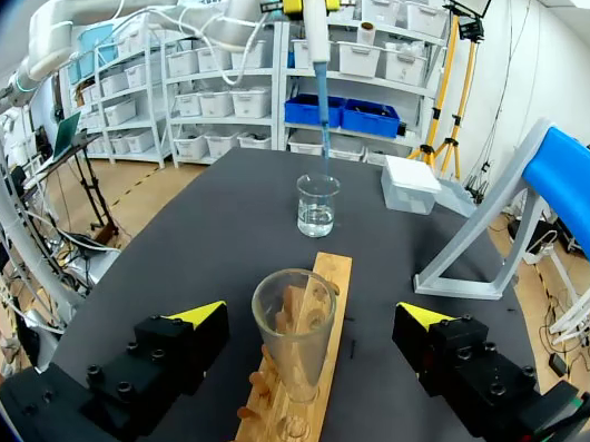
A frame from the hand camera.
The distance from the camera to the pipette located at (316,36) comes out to 194 mm.
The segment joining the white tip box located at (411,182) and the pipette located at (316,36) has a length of 316 mm.
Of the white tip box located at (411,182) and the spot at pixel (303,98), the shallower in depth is the white tip box located at (411,182).
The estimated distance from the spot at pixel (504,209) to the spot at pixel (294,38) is 2710 mm.
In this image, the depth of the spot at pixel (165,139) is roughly 2351 mm.
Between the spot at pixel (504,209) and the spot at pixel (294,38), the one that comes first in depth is the spot at pixel (294,38).
